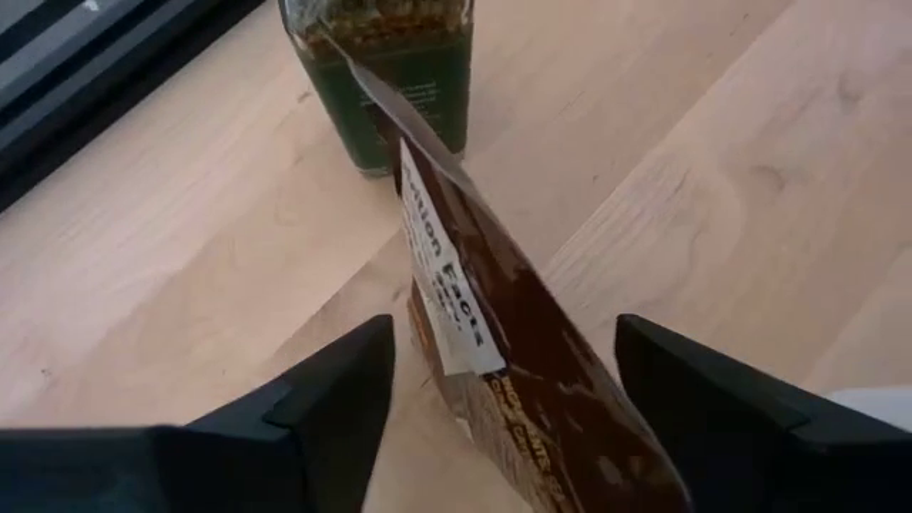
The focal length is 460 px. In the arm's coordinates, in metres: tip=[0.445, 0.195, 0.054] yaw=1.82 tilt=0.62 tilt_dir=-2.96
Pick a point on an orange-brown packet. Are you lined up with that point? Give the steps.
Orange-brown packet: at (500, 356)
Spot straight below the gripper: (502, 341)
Gap right in the picture ≈ -0.008 m
Gap up in the picture ≈ -0.007 m
Picture right, in the arm's axes = (cos(yaw), sin(yaw)) = (cos(1.82), sin(1.82)) = (-0.247, 0.969)
Picture up, in the arm's axes = (-sin(yaw), cos(yaw)) = (-0.969, -0.247)
Move = gap right × picture right + gap up × picture up = -0.008 × (-0.247, 0.969) + (-0.007) × (-0.969, -0.247) = (0.009, -0.006) m
New position = tip + move = (0.445, 0.195) + (0.009, -0.006) = (0.454, 0.189) m
Length of the move = √(0.009² + (-0.006)²) = 0.011 m
Lined up (within 0.02 m)? 0.011 < 0.02, so yes
